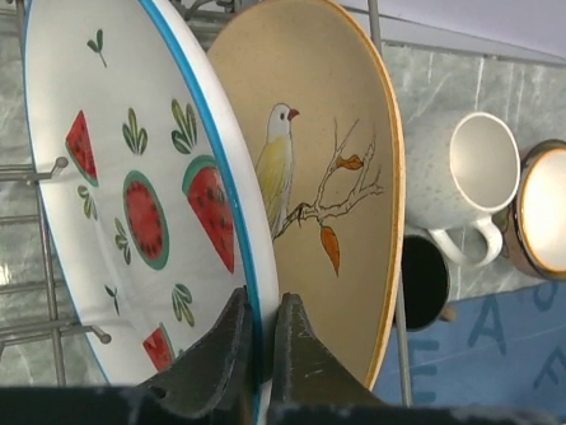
**Question:** Now determine: the spot at [130, 284] or the spot at [246, 293], which is farther from the camera?
**Answer:** The spot at [130, 284] sits farther back.

**Question:** Now determine: the spot at [434, 311] or the spot at [523, 155], which is farther from the camera?
**Answer:** The spot at [523, 155] sits farther back.

**Question:** Now determine: the spot at [373, 335] or the spot at [60, 173], which is farther from the camera?
**Answer:** The spot at [60, 173] sits farther back.

**Question:** Range to the spot at [466, 344]? Roughly is fine.
**Answer:** The spot at [466, 344] sits about 466 millimetres away.

**Question:** How far is the spot at [434, 311] from the spot at [466, 344]? Roughly is fine.
**Answer:** Just about 147 millimetres.

